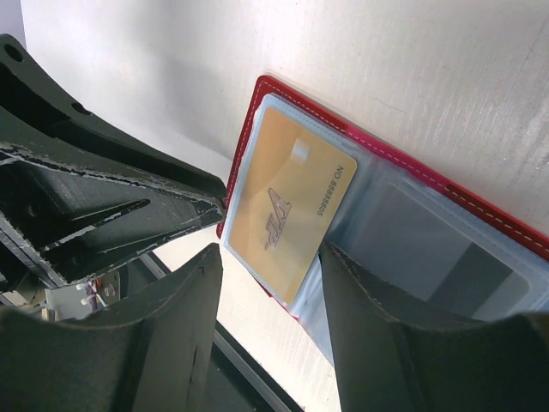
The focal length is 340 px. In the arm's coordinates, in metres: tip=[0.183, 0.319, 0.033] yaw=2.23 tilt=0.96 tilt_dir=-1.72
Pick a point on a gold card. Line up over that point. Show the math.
Gold card: pixel (298, 178)
Where the gripper would land: (299, 240)
Offset right in the image: about -0.002 m
Offset up in the image: about 0.030 m
Image right, in the arm's axes = (cos(yaw), sin(yaw)) = (cos(2.23), sin(2.23)) = (-0.612, 0.790)
Image up, in the arm's axes = (-sin(yaw), cos(yaw)) = (-0.790, -0.612)
Move = offset right * image right + offset up * image up = -0.002 * (-0.612, 0.790) + 0.030 * (-0.790, -0.612) = (-0.022, -0.020) m
Target = tip + move = (0.183, 0.319) + (-0.022, -0.020) = (0.161, 0.299) m
Length of the move = sqrt((-0.022)^2 + (-0.020)^2) = 0.030 m
Lined up before the move (within 0.02 m)? 0.030 >= 0.02, so no
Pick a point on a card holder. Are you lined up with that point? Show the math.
Card holder: pixel (437, 242)
Where the gripper would land: (299, 240)
Offset right in the image: about 0.062 m
Offset up in the image: about 0.014 m
Image right, in the arm's axes = (cos(yaw), sin(yaw)) = (cos(2.23), sin(2.23)) = (-0.612, 0.790)
Image up, in the arm's axes = (-sin(yaw), cos(yaw)) = (-0.790, -0.612)
Move = offset right * image right + offset up * image up = 0.062 * (-0.612, 0.790) + 0.014 * (-0.790, -0.612) = (-0.049, 0.040) m
Target = tip + move = (0.183, 0.319) + (-0.049, 0.040) = (0.134, 0.359) m
Length of the move = sqrt((-0.049)^2 + 0.040^2) = 0.063 m
Lined up (within 0.02 m)? 0.063 >= 0.02, so no
